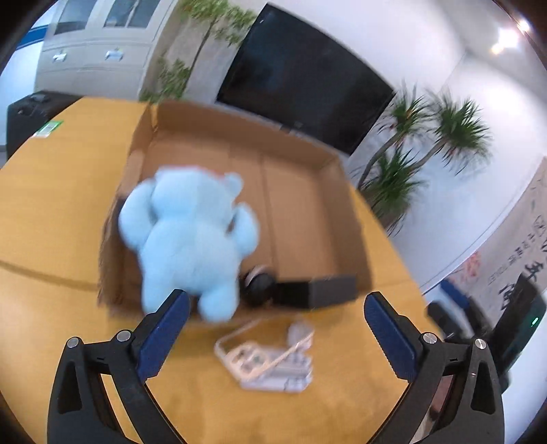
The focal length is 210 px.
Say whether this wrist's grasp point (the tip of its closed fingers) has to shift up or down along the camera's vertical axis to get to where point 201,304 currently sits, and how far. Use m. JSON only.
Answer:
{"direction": "down", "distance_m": 0.050}

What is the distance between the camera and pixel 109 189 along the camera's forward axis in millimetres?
323

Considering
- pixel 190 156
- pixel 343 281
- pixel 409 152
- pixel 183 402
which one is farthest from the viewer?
pixel 409 152

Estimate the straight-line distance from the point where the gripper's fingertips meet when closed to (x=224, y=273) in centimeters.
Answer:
11.2

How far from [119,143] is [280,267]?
1.684 ft

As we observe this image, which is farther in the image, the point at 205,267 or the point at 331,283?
the point at 331,283

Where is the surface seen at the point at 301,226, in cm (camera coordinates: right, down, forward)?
(6.2, -1.1, 43.8)

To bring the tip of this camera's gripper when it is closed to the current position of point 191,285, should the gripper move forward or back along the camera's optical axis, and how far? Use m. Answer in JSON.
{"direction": "forward", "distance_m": 0.079}

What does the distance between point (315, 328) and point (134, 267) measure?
312 mm

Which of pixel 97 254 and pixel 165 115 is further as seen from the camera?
pixel 165 115

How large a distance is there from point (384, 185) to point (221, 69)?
53.93 inches

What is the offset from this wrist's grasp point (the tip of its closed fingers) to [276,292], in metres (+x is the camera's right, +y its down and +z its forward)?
(0.007, 0.055, 0.172)

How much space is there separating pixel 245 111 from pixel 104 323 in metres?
1.212

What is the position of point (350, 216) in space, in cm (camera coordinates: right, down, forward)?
(17.4, -3.3, 44.6)

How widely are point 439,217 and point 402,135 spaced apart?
813 millimetres

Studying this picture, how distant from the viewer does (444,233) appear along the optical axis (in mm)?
1387

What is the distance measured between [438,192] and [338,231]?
1.637m

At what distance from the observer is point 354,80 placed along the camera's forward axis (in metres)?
0.990

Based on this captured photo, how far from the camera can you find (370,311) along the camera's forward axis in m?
0.097

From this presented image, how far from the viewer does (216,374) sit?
22.5 centimetres

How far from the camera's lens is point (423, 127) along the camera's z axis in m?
1.242

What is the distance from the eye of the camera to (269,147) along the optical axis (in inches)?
17.53

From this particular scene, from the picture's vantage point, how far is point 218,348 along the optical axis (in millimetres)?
248

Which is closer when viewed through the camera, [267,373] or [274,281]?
[267,373]

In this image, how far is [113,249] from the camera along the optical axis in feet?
0.652

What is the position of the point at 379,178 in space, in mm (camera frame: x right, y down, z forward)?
(818, -400, 1419)

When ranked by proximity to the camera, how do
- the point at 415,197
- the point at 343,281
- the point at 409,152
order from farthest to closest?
the point at 415,197, the point at 409,152, the point at 343,281
